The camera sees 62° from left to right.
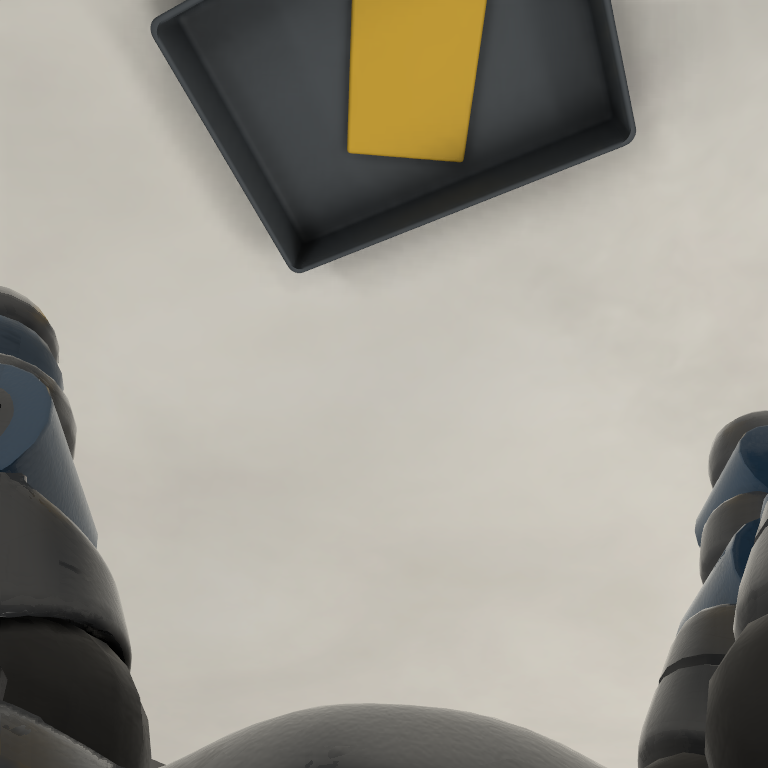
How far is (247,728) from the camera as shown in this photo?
4.2 centimetres

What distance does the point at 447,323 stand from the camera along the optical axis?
396mm

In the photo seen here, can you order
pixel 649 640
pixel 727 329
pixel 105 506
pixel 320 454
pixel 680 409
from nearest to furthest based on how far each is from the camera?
pixel 727 329, pixel 680 409, pixel 320 454, pixel 105 506, pixel 649 640

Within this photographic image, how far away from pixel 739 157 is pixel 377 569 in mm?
405

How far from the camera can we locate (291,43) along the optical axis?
0.984ft

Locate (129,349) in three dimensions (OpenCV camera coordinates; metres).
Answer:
(-0.167, -0.023, 0.418)

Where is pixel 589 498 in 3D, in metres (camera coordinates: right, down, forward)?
(0.157, 0.088, 0.489)

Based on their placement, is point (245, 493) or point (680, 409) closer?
point (680, 409)

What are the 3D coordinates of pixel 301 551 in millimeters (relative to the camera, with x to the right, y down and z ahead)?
(-70, 143, 544)

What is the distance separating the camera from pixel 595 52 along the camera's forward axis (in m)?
0.297

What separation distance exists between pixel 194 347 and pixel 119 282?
6.0cm

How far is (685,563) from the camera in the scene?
1.749 feet

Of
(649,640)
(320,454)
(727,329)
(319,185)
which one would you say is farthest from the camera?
(649,640)

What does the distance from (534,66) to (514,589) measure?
1.399 feet

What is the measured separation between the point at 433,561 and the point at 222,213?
1.107 ft

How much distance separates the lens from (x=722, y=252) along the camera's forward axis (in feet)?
1.180

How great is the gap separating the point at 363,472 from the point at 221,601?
22.4cm

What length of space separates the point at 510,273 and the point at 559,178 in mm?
60

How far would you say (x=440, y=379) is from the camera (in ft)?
1.389

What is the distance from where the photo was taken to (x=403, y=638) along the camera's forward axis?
622 mm

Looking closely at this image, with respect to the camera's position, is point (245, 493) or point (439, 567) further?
point (439, 567)

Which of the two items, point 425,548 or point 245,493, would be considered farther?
point 425,548

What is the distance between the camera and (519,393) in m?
0.428
